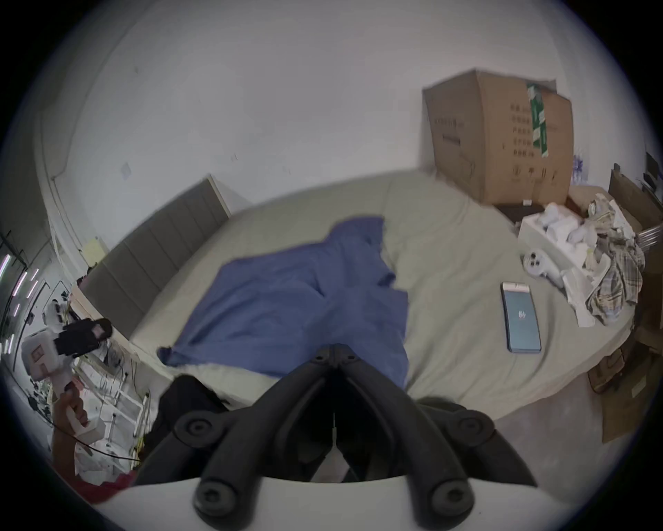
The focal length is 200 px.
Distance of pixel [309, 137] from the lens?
100.7cm
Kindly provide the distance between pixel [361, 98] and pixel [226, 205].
118.8cm
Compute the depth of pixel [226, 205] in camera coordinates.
132.8cm
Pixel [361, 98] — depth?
81.5cm
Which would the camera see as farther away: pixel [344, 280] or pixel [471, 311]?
pixel [344, 280]
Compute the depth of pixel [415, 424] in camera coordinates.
4.4cm
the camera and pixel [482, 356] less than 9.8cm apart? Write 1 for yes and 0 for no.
0
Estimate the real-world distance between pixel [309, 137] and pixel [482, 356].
125.4cm
